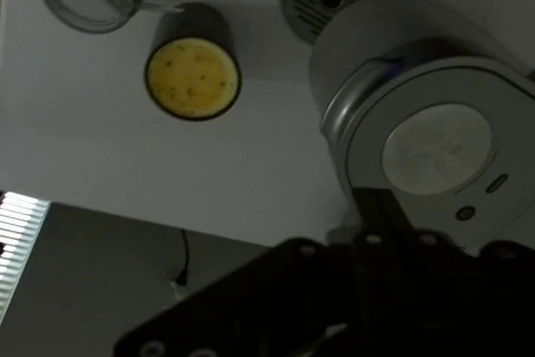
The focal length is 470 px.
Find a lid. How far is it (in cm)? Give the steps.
Location: (435, 146)
Opposite edges: (382, 167), (491, 132)
Span in pixels = √((491 - 382)² + (167 - 132)²) = 114 px
Actual span ≈ 6.3 cm
Depth = focal length · actual span / span in pixels = 470 · 6.3 / 114 = 26.0 cm
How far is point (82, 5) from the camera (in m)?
0.361
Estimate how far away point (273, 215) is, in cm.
71.8
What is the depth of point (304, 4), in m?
0.497
